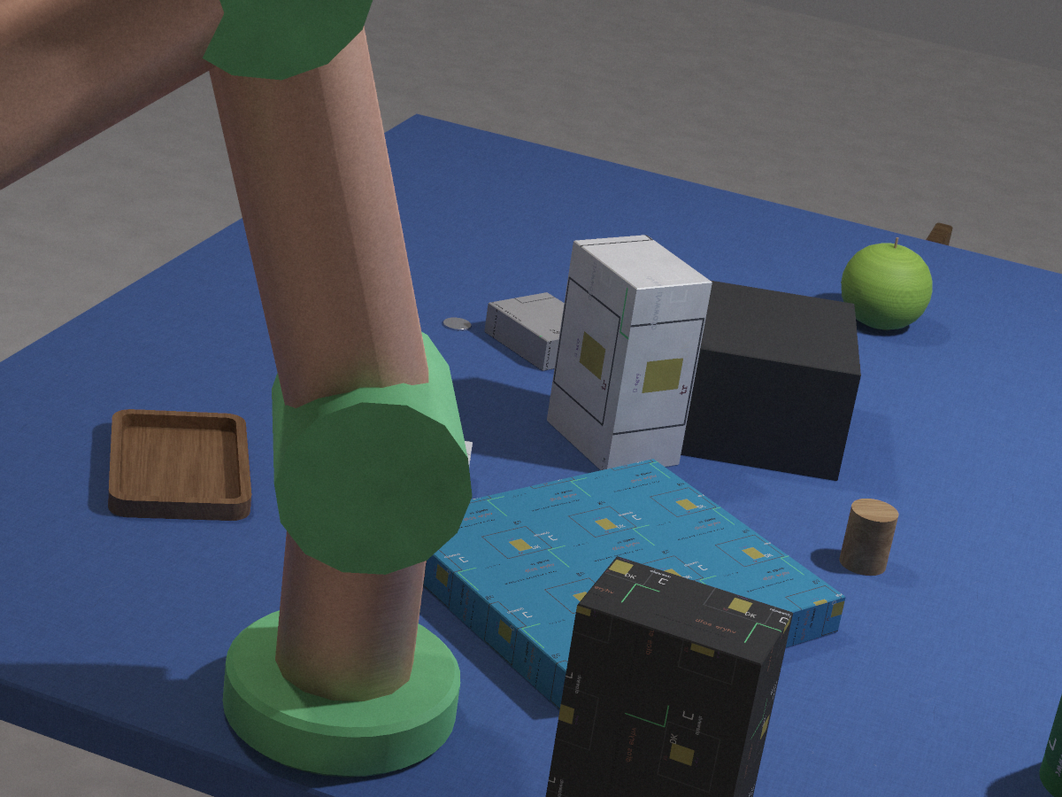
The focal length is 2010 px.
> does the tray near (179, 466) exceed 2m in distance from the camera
no
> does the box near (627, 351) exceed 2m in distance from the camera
no
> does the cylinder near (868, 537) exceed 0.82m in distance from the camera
yes
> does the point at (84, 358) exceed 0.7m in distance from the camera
yes
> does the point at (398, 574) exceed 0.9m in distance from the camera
yes
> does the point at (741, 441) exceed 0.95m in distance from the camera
yes
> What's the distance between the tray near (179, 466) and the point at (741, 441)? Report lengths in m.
Approximately 0.44m.
